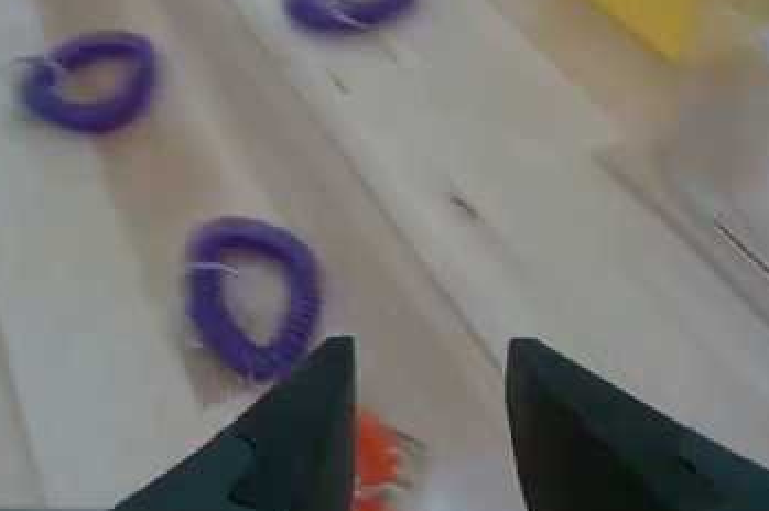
Moving straight along its axis, the tool tip reaches the level of the purple spring keychains at pixel x=252, y=298 after 3.8 inches.
To line up with the purple spring keychains at pixel x=252, y=298, the gripper must shift left.
